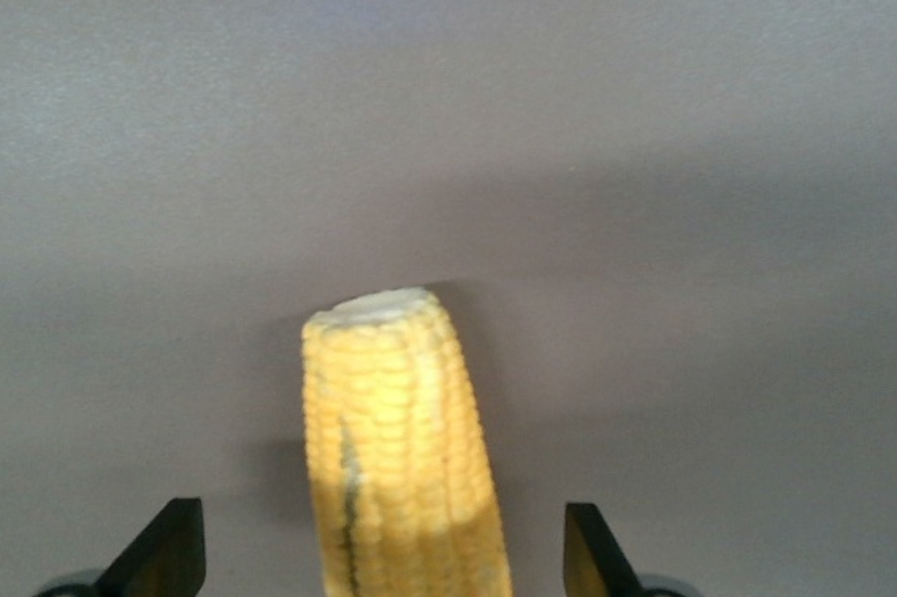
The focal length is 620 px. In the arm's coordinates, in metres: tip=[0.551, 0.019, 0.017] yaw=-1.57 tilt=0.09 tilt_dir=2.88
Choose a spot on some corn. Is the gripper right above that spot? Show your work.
Corn: at (414, 556)
Going straight down, the gripper lands at: (389, 516)
Gap right in the image ≈ 0.008 m
Gap up in the image ≈ 0.006 m, after correcting for the viewing angle (in raw pixels, the point is below the landing spot)
Image right, in the arm's axes = (cos(yaw), sin(yaw)) = (cos(-1.57), sin(-1.57)) = (0.001, -1.000)
Image up, in the arm's axes = (-sin(yaw), cos(yaw)) = (1.000, 0.001)
Move = gap right × image right + gap up × image up = 0.008 × (0.001, -1.000) + 0.006 × (1.000, 0.001) = (0.006, -0.008) m
Goal = tip + move = (0.551, 0.019) + (0.006, -0.008) = (0.557, 0.011) m
Length of the move = √(0.006² + (-0.008)²) = 0.010 m
Lined up (within 0.02 m)? 0.010 < 0.02, so yes
